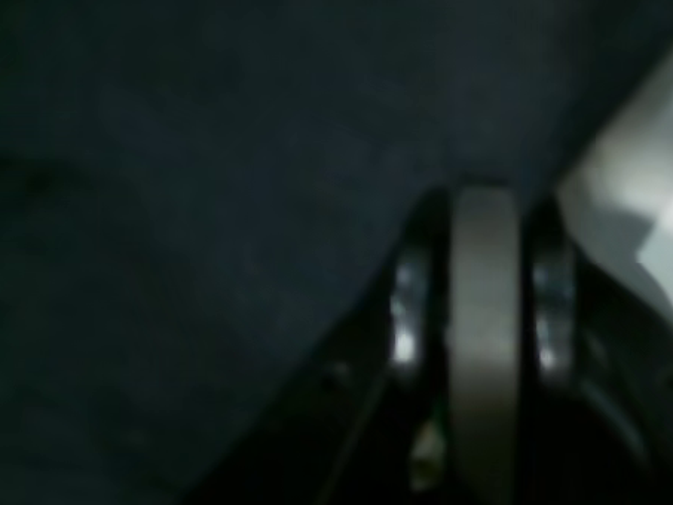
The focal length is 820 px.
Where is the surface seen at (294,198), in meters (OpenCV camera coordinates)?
(-0.006, -0.009, 0.144)

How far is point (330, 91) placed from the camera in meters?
0.14

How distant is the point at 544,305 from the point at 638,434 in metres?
0.02

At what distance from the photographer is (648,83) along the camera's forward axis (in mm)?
105

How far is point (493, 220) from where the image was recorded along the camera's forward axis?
0.10 meters

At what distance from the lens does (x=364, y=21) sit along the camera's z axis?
0.432 feet

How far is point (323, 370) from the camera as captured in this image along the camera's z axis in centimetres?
8.9

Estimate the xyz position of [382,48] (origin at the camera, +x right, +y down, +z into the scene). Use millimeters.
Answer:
(8, -31, 131)

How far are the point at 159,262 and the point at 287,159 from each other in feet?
0.11

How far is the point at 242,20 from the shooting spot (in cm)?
14.5

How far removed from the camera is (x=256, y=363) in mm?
153

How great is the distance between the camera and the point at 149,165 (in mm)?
160

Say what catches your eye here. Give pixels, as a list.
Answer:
- cloth (144,86)

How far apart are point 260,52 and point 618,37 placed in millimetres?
63
